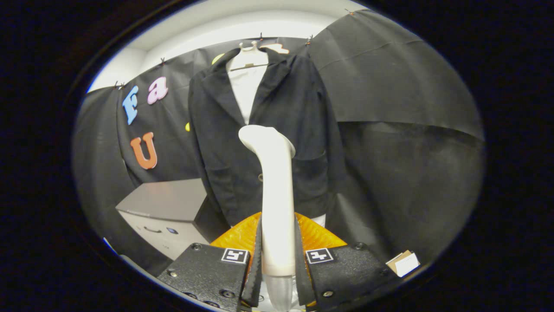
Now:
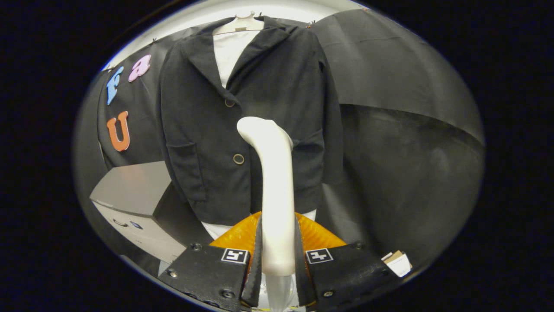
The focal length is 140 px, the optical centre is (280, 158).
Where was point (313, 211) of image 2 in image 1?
[322, 216]
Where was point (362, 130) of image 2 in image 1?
[365, 143]
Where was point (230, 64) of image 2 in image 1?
[249, 104]
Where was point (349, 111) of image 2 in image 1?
[354, 127]
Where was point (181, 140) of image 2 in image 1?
[218, 163]
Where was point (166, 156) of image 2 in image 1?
[204, 176]
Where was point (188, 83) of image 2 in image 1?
[217, 120]
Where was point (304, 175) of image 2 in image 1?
[314, 186]
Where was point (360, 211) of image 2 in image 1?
[372, 216]
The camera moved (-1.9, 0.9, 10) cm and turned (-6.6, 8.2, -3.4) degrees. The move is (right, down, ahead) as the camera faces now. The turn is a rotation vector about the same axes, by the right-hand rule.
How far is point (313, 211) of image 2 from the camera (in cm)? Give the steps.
Match in image 1: (322, 216)
Lens distortion: too large to triangulate
Estimated depth ≈ 36.9 cm
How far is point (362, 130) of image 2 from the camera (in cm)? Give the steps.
Match in image 1: (365, 143)
Lens distortion: too large to triangulate
Estimated depth ≈ 50.0 cm
